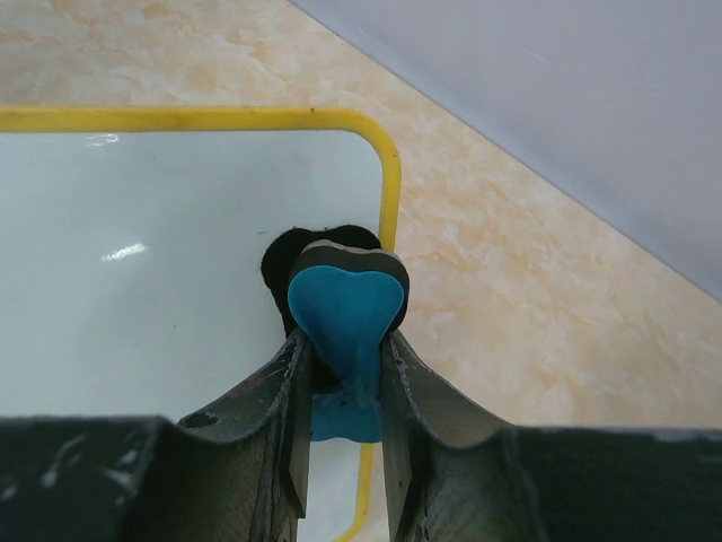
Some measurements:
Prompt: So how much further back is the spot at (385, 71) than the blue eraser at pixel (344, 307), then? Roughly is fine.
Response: 26 cm

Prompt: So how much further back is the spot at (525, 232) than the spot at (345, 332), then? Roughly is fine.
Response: 23 cm

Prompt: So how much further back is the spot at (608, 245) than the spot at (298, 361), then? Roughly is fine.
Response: 26 cm

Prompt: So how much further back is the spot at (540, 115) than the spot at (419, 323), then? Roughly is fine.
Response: 6 cm

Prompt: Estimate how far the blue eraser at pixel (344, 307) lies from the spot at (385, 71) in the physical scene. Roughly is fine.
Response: 31 cm

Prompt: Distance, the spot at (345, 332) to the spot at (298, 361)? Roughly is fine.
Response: 2 cm

